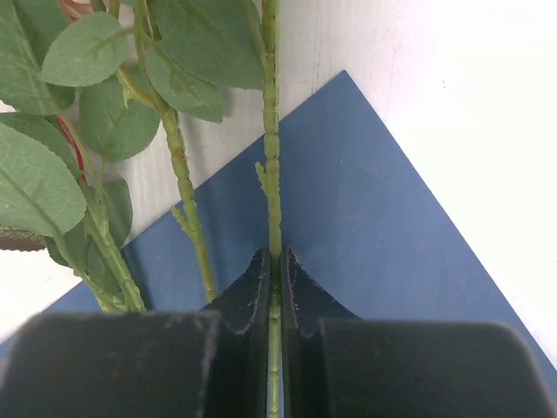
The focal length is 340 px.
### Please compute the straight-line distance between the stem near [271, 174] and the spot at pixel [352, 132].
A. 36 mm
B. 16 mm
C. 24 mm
A. 36 mm

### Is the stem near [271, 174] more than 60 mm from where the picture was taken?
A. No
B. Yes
B. Yes

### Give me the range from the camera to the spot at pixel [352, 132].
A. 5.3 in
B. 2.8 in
A. 5.3 in

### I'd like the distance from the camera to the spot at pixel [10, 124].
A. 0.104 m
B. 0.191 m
A. 0.104 m

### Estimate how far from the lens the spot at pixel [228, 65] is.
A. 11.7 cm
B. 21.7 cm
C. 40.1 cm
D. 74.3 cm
A. 11.7 cm

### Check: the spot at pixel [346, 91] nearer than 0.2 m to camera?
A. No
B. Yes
B. Yes

